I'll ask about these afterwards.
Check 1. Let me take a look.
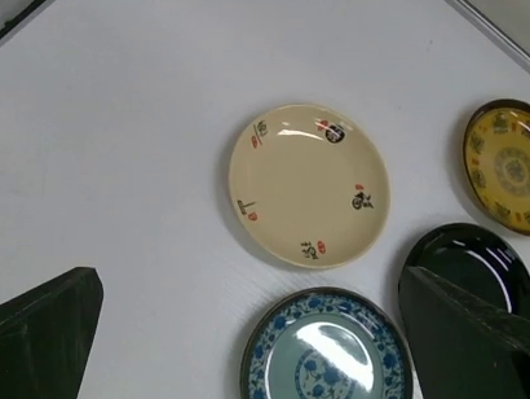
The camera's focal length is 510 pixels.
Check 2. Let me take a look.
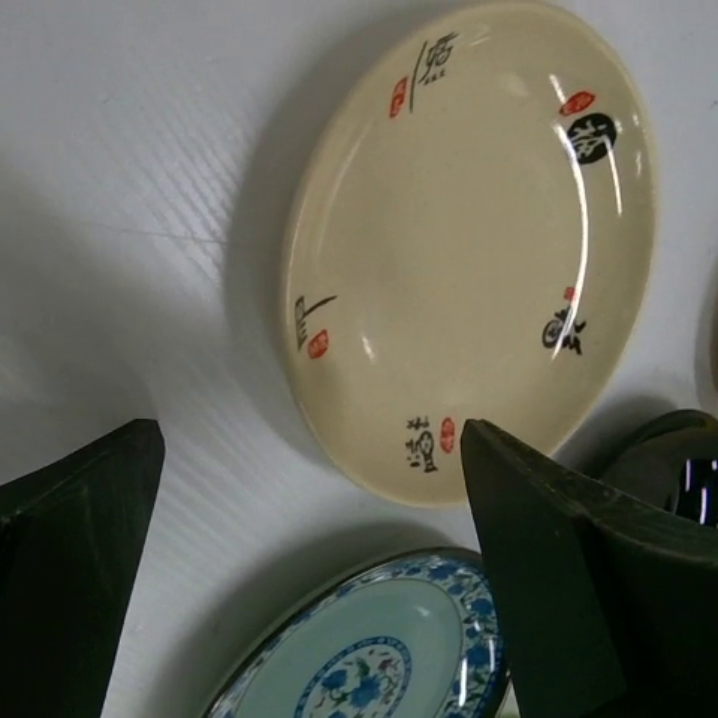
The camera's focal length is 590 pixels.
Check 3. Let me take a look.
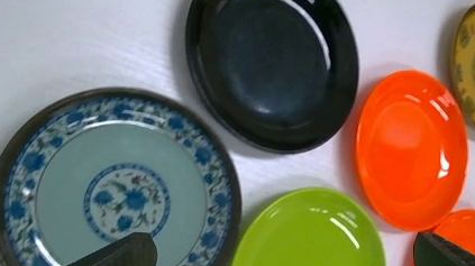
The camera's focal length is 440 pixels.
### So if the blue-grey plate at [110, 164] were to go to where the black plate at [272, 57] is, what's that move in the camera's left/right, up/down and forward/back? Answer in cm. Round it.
10 cm right, 9 cm up, 6 cm forward.

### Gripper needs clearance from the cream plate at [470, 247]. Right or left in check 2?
Left.

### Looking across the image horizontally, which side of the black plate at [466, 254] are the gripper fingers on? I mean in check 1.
Left.

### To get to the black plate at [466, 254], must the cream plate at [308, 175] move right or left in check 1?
Right.

